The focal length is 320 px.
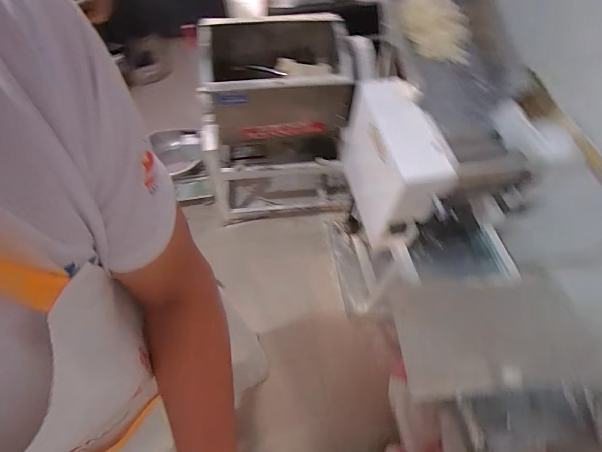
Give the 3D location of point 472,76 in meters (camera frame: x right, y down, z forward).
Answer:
(0.526, -0.456, 0.994)

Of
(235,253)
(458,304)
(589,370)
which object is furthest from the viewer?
(235,253)

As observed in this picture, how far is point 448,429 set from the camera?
3.900 ft

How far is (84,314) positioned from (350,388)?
1.441 m

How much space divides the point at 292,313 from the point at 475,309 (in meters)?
0.910

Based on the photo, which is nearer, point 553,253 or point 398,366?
point 553,253

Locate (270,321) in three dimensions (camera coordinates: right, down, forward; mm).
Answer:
(-160, 503, 1706)

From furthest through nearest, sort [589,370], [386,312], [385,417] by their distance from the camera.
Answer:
[386,312] → [385,417] → [589,370]

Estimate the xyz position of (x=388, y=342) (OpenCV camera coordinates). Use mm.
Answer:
(395, 526, 1471)

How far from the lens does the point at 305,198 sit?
1.828 m

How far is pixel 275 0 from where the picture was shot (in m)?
1.444

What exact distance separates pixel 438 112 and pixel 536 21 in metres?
0.312

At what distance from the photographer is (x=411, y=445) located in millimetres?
1226

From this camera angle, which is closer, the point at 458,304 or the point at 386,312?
the point at 458,304

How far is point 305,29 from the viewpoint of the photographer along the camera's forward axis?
1.252 m

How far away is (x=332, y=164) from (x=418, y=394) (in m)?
0.993

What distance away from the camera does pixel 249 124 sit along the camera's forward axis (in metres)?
1.313

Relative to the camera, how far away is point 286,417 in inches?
57.18

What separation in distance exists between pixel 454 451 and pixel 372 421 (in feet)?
1.063

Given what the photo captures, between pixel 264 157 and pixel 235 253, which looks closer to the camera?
pixel 235 253

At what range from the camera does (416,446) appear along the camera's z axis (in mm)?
1218

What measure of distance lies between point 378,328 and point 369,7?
1489 mm

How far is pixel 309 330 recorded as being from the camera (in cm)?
164.3
